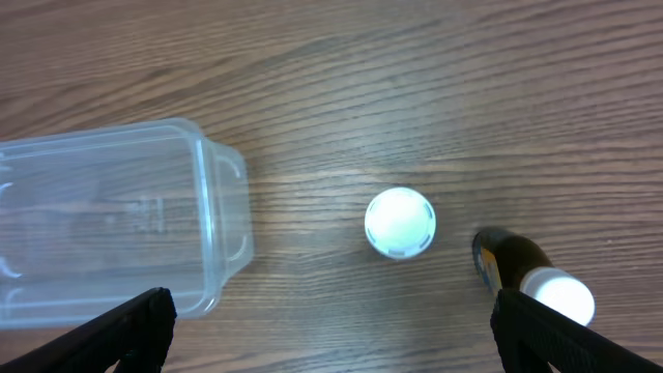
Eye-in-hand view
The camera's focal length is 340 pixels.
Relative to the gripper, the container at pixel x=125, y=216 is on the left.
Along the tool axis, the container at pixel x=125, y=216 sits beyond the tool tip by 0.220 m.
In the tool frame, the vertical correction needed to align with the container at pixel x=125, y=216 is 0.097 m down.
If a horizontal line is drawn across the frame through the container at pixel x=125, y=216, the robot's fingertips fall below it.
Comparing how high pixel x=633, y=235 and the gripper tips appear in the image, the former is higher.
